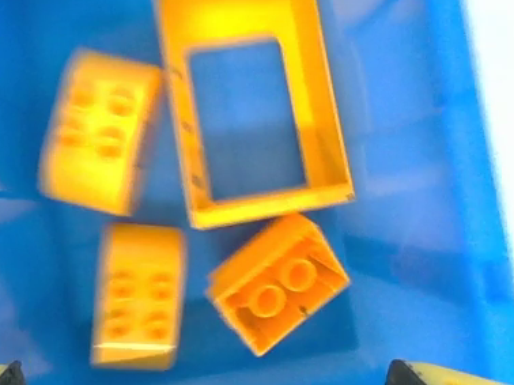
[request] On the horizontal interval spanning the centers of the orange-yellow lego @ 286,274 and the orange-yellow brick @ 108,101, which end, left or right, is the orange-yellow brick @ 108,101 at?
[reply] left
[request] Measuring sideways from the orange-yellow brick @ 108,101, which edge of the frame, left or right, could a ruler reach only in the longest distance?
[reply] right
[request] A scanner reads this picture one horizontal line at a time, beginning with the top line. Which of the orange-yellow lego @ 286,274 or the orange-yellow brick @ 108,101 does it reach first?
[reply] the orange-yellow brick
